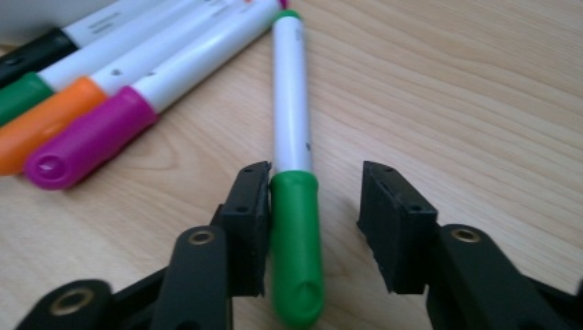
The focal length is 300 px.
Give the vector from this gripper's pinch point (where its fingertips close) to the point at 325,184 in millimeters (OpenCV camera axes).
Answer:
(5, 1, 5)

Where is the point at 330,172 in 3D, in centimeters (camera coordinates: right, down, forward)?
(1.6, 0.3, 11.9)

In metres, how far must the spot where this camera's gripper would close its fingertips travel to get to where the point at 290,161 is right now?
0.023

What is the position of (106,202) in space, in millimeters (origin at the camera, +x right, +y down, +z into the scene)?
(-69, 14, 111)

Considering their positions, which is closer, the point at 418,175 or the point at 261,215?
the point at 261,215

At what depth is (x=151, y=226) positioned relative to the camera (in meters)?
0.108

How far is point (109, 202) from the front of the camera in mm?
111

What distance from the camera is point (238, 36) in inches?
5.31

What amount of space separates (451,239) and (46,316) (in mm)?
76

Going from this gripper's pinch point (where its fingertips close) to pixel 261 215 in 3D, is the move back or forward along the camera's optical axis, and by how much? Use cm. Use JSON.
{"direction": "back", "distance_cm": 3.9}

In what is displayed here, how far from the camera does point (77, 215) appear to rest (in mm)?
109

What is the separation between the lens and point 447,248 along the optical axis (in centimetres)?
6.2

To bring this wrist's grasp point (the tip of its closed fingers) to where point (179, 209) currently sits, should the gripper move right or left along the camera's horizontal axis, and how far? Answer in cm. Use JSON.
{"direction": "left", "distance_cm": 5.0}

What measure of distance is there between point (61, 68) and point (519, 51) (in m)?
0.213

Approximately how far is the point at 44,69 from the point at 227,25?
0.079m

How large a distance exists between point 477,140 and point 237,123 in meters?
0.104

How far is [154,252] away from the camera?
0.104m

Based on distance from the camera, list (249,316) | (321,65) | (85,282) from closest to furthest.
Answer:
(85,282), (249,316), (321,65)

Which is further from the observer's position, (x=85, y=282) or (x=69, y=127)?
(x=69, y=127)

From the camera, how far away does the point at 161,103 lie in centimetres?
11.9

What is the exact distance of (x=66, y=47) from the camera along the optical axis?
0.419 ft

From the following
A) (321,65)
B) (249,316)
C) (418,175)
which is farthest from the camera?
(321,65)

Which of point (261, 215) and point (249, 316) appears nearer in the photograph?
point (261, 215)

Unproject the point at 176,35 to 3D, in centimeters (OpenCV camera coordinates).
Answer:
(-5.1, -5.8, 13.2)

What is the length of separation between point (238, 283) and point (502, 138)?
126 mm

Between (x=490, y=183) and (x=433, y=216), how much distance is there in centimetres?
7.2

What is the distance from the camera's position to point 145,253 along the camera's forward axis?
0.104m
